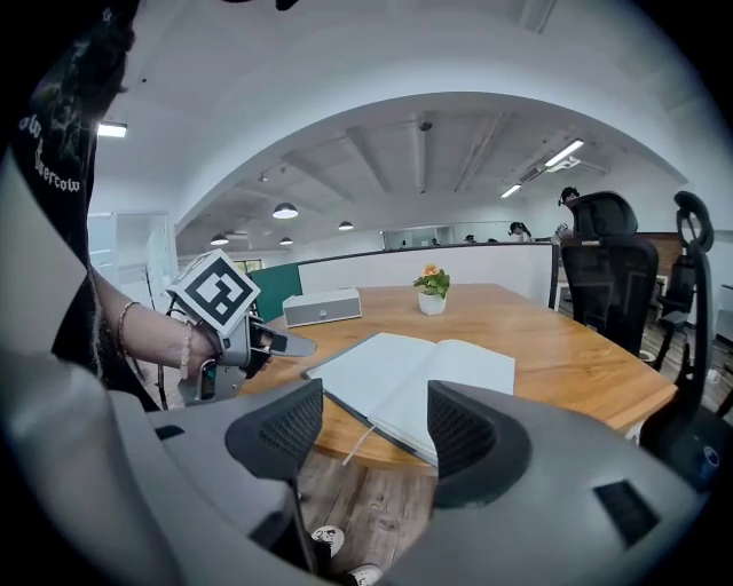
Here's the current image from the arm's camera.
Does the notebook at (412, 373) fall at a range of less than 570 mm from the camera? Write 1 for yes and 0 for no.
1
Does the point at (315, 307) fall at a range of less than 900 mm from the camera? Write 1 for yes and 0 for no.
1
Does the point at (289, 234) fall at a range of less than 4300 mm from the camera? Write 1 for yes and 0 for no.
0
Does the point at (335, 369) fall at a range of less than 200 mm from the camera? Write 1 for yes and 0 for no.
0
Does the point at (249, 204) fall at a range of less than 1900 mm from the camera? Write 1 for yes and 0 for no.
0
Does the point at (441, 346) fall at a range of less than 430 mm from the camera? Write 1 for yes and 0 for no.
1
